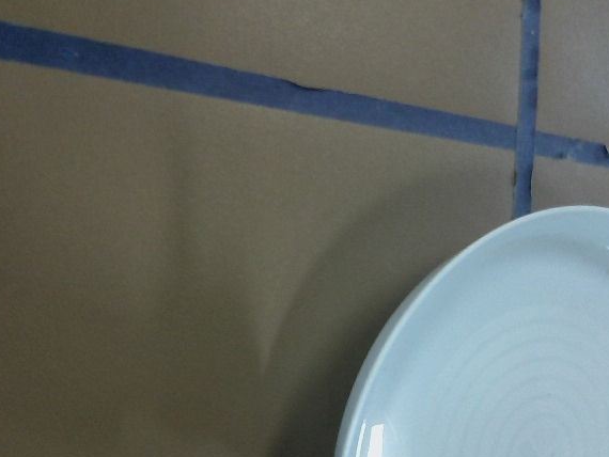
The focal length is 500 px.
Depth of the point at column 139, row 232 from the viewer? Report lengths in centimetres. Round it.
14 cm

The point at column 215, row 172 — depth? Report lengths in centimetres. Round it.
15 cm

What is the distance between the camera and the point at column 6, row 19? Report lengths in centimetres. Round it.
13 cm

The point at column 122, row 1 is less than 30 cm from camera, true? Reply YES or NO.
YES

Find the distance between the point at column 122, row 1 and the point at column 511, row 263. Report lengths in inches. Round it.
6 in

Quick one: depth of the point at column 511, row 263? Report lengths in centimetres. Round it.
18 cm

